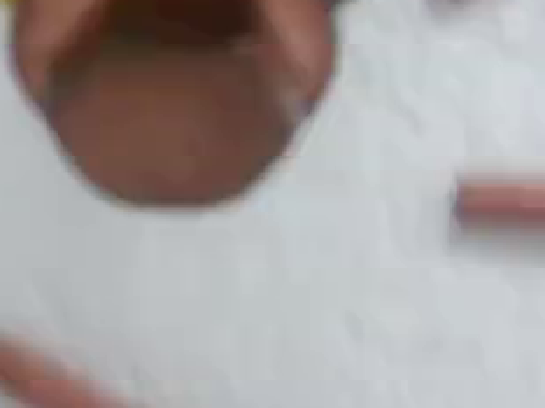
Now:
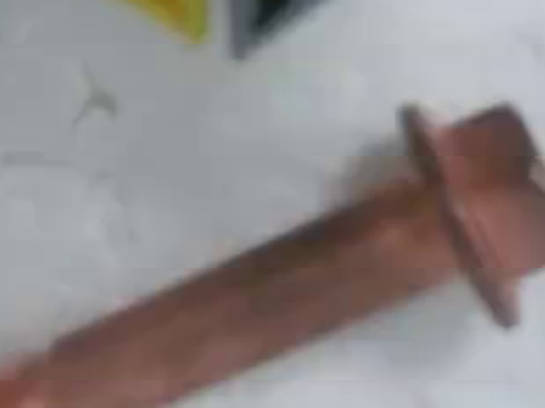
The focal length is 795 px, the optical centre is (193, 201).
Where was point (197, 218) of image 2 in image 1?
out of view
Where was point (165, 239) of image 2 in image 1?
out of view
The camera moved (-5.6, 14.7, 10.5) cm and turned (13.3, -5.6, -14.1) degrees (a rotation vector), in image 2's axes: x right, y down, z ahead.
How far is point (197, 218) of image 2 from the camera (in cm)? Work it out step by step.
In image 1: out of view, so can't triangulate
Depth ≈ 16.4 cm
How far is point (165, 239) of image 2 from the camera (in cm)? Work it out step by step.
In image 1: out of view, so can't triangulate
Depth ≈ 16.4 cm
